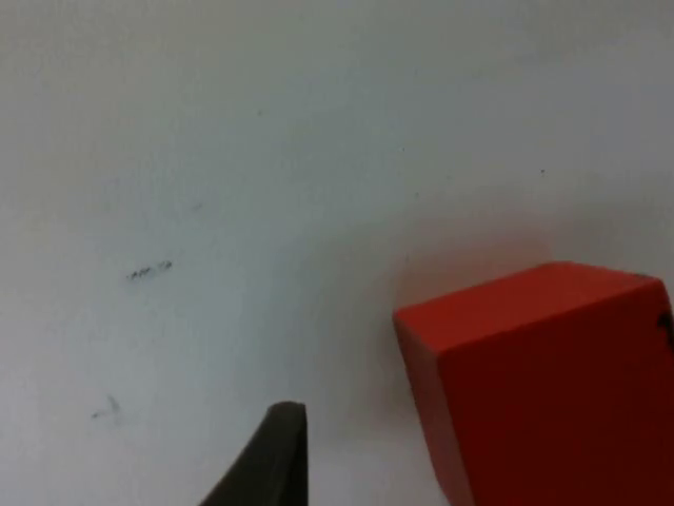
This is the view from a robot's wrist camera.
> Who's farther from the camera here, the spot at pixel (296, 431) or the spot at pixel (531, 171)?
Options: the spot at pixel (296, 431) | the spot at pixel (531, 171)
the spot at pixel (531, 171)
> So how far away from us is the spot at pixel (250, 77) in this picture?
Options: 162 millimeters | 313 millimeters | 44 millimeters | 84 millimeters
162 millimeters
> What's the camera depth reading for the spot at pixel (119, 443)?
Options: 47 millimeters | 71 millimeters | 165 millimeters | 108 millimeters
165 millimeters
